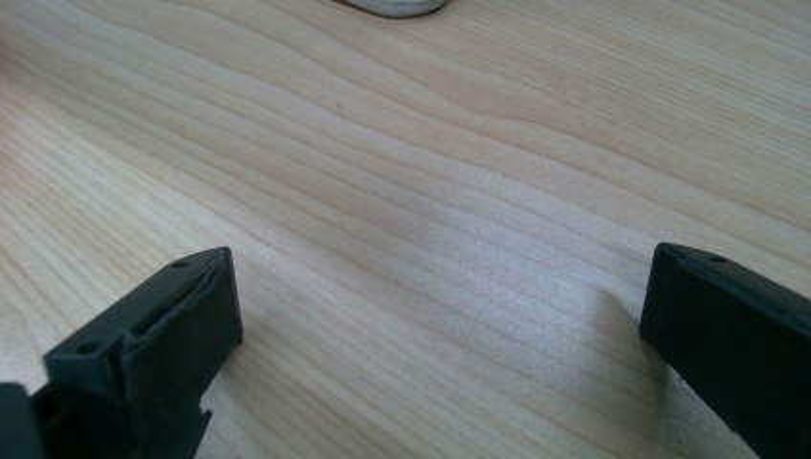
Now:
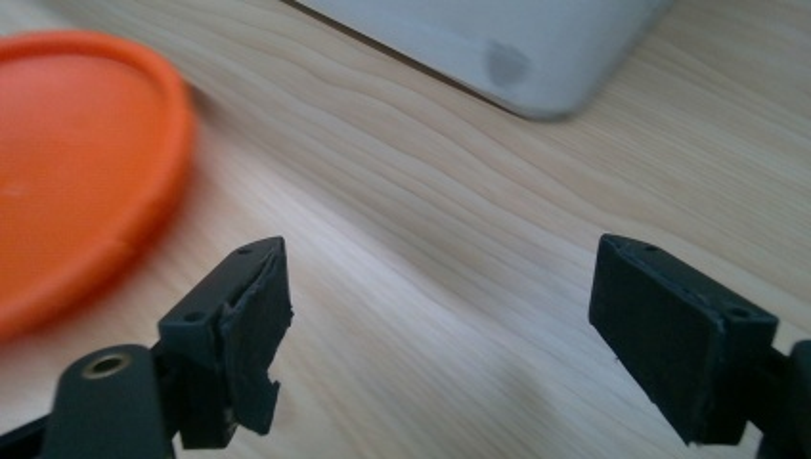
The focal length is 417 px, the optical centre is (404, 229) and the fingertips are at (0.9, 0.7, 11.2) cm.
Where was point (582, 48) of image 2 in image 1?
out of view
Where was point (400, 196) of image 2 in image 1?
[227, 121]
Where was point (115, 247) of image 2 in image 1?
out of view
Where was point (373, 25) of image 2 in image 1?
out of view
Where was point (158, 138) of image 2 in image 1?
out of view
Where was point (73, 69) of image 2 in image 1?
out of view
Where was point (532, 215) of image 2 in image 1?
[392, 126]
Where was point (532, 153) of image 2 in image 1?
[392, 56]
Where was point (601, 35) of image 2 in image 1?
out of view
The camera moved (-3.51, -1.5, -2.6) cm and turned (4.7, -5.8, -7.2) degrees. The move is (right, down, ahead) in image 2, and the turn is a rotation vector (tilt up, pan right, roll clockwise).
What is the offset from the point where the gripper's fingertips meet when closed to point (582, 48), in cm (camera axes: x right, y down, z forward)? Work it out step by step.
Same point in image 1: out of view, so can't triangulate
Estimated depth ≈ 14.5 cm
Right of the camera = (x - centre x) × depth / focal length = (582 - 404) × 14.5 / 417 = 6.2 cm
Down from the camera = (y - centre y) × depth / focal length = (48 - 229) × 14.5 / 417 = -6.3 cm
From the fingertips = (right, down, depth) - fingertips = (6.2, -6.3, 14.5) - (0.9, 0.7, 11.2) = (5.3, -7.0, 3.3) cm
Between the fingers? no
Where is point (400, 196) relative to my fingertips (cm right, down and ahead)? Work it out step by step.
Same point in image 1: (227, 121)
Lens distortion: small
Without the rotation = (227, 121) rotated by (-4.7, 5.8, 7.2) degrees = (289, 142)
Disparity in x = 289 - 400 = -111 px
Pixels from centre = 289 - 404 = -115 px
Depth = (focal length × move right - pixels from centre × move ahead) / disparity = (417 × (-3.51) - (-115) × (-2.6)) / (-111) = (-1463.67 - 299) / (-111) = -1762.67 / (-111) = 15.9 cm
Right of the camera = (x - centre x) × depth / focal length = (400 - 404) × 15.9 / 417 = -0.2 cm
Down from the camera = (y - centre y) × depth / focal length = (196 - 229) × 15.9 / 417 = -1.3 cm
From the fingertips = (right, down, depth) - fingertips = (-0.2, -1.3, 15.9) - (0.9, 0.7, 11.2) = (-1.1, -2.0, 4.7) cm
Between the fingers? no
